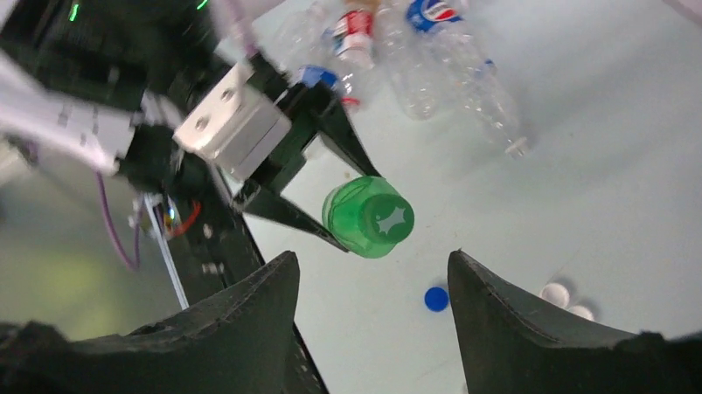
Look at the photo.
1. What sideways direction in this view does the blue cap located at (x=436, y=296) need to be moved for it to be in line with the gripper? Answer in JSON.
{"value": "left"}
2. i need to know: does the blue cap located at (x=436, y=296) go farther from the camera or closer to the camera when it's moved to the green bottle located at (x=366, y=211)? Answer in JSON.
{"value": "closer"}
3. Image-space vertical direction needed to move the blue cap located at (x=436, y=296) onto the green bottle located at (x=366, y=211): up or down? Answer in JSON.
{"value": "up"}
